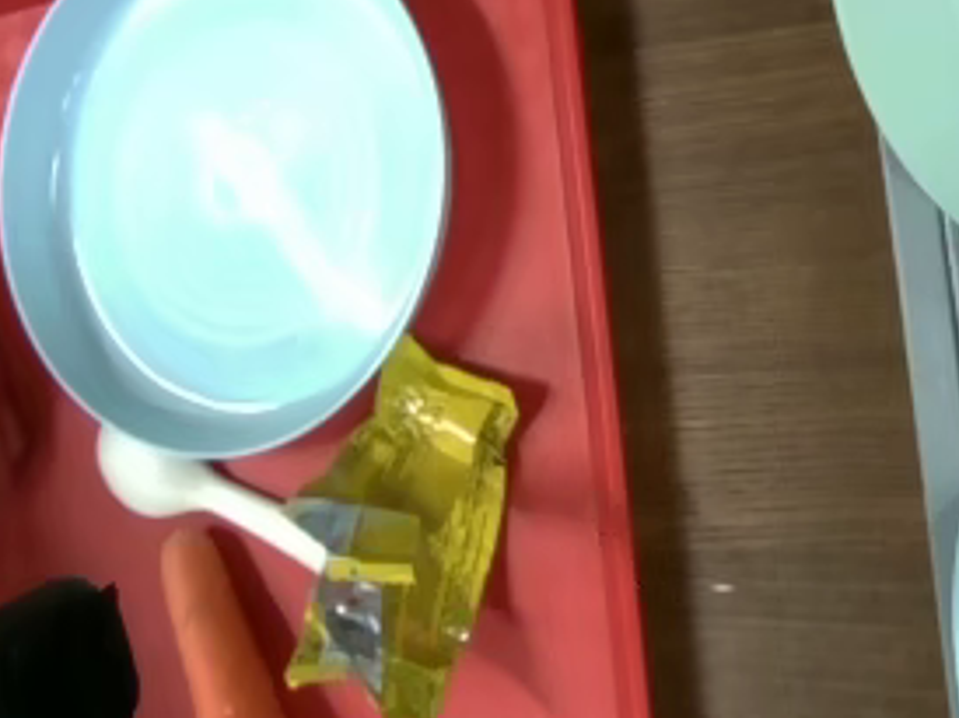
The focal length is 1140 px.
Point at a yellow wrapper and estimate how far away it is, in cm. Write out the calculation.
Pixel: (369, 621)
Edge pixels: (335, 681), (458, 368)
Apparent size = √((458 − 335)² + (681 − 368)²) = 336 px
True size ≈ 9.6 cm
Depth = focal length × true size ÷ apparent size = 1140 × 9.6 ÷ 336 = 32.6 cm
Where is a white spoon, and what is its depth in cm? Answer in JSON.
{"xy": [159, 485], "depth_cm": 38.9}
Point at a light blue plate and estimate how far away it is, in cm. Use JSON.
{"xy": [222, 141], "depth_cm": 39.4}
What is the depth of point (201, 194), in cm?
39.6
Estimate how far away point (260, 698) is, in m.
0.363
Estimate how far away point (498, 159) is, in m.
0.359
